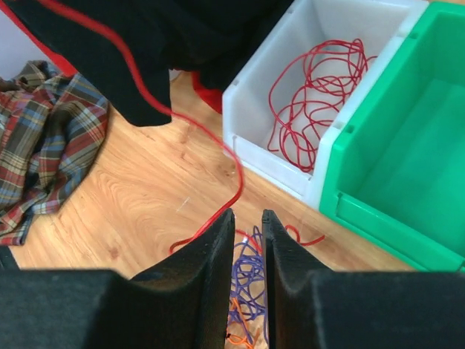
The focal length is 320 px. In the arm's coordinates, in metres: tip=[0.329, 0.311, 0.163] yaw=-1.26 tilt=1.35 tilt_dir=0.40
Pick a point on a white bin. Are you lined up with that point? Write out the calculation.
White bin: at (377, 21)
Where the gripper would land, going straight down: (321, 273)
Offset right in the picture: about 0.081 m
Offset up in the picture: about 0.200 m
Picture right, in the arm's axes = (cos(yaw), sin(yaw)) = (cos(-1.26), sin(-1.26)) = (0.306, -0.952)
Picture up, in the arm's axes = (-sin(yaw), cos(yaw)) = (0.952, 0.306)
Move = offset right * picture right + offset up * picture up = 0.081 * (0.306, -0.952) + 0.200 * (0.952, 0.306) = (0.215, -0.016) m
New position = tip + move = (0.329, 0.311) + (0.215, -0.016) = (0.544, 0.295) m
Distance to move = sqrt(0.215^2 + (-0.016)^2) = 0.216 m
Lined up (within 0.02 m)? 0.216 >= 0.02, so no
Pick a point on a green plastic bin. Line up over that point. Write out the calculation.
Green plastic bin: at (456, 142)
Where the gripper would land, going straight down: (321, 273)
Offset right in the picture: about 0.125 m
Offset up in the picture: about 0.099 m
Picture right, in the arm's axes = (cos(yaw), sin(yaw)) = (cos(-1.26), sin(-1.26)) = (0.306, -0.952)
Picture up, in the arm's axes = (-sin(yaw), cos(yaw)) = (0.952, 0.306)
Move = offset right * picture right + offset up * picture up = 0.125 * (0.306, -0.952) + 0.099 * (0.952, 0.306) = (0.132, -0.089) m
New position = tip + move = (0.329, 0.311) + (0.132, -0.089) = (0.461, 0.222) m
Distance to move = sqrt(0.132^2 + (-0.089)^2) = 0.159 m
Lined up already (within 0.02 m)? 0.159 >= 0.02, so no
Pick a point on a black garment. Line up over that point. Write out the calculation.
Black garment: at (189, 35)
Where the gripper would land, going straight down: (321, 273)
Offset right in the picture: about -0.071 m
Offset up in the picture: about 0.181 m
Picture right, in the arm's axes = (cos(yaw), sin(yaw)) = (cos(-1.26), sin(-1.26)) = (0.306, -0.952)
Picture up, in the arm's axes = (-sin(yaw), cos(yaw)) = (0.952, 0.306)
Move = offset right * picture right + offset up * picture up = -0.071 * (0.306, -0.952) + 0.181 * (0.952, 0.306) = (0.151, 0.123) m
New position = tip + move = (0.329, 0.311) + (0.151, 0.123) = (0.480, 0.434) m
Distance to move = sqrt(0.151^2 + 0.123^2) = 0.195 m
Lined up already (within 0.02 m)? 0.195 >= 0.02, so no
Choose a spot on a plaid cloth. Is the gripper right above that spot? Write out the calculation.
Plaid cloth: at (30, 120)
Where the gripper would land, going straight down: (321, 273)
Offset right in the picture: about -0.349 m
Offset up in the picture: about 0.200 m
Picture right, in the arm's axes = (cos(yaw), sin(yaw)) = (cos(-1.26), sin(-1.26)) = (0.306, -0.952)
Picture up, in the arm's axes = (-sin(yaw), cos(yaw)) = (0.952, 0.306)
Move = offset right * picture right + offset up * picture up = -0.349 * (0.306, -0.952) + 0.200 * (0.952, 0.306) = (0.084, 0.393) m
New position = tip + move = (0.329, 0.311) + (0.084, 0.393) = (0.413, 0.704) m
Distance to move = sqrt(0.084^2 + 0.393^2) = 0.402 m
Lined up (within 0.02 m)? 0.402 >= 0.02, so no
